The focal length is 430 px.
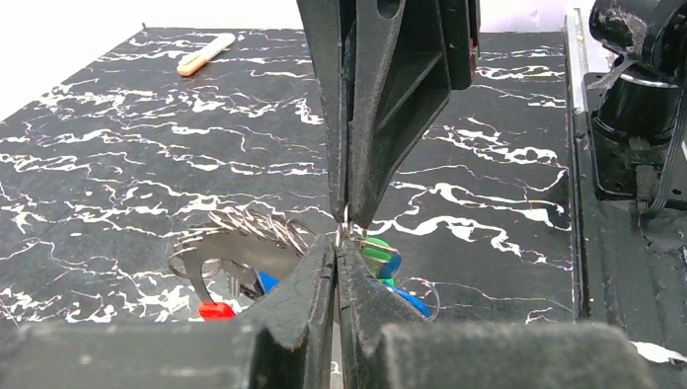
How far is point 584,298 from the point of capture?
0.28 m

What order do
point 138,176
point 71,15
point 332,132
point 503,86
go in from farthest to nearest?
point 71,15 > point 503,86 > point 138,176 > point 332,132

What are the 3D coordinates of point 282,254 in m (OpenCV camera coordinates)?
(-0.024, 0.024, 0.168)

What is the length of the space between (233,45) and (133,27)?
0.813 ft

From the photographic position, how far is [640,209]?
0.32 meters

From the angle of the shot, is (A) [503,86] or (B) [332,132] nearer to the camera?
(B) [332,132]

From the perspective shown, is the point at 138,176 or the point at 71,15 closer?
the point at 138,176

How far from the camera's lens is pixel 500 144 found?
408 mm

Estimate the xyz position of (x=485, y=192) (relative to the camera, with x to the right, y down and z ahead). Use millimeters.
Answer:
(121, -2, 363)

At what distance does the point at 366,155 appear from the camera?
15.5 cm

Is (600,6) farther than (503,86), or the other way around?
(503,86)

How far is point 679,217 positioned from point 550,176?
9.5 centimetres

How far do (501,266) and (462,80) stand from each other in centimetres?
16.7

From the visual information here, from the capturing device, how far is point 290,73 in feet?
1.88

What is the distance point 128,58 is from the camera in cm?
68.2

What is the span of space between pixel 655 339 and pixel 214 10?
2.527 ft

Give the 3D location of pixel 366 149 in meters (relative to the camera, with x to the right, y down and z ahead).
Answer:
(0.008, -0.016, 0.154)

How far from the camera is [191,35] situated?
72.4cm

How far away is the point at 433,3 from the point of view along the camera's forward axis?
0.518 ft

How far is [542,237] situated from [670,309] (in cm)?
8.8

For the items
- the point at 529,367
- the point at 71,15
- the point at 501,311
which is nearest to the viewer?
the point at 529,367

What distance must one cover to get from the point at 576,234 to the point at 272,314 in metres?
0.31

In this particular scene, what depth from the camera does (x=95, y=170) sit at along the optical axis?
45.8cm
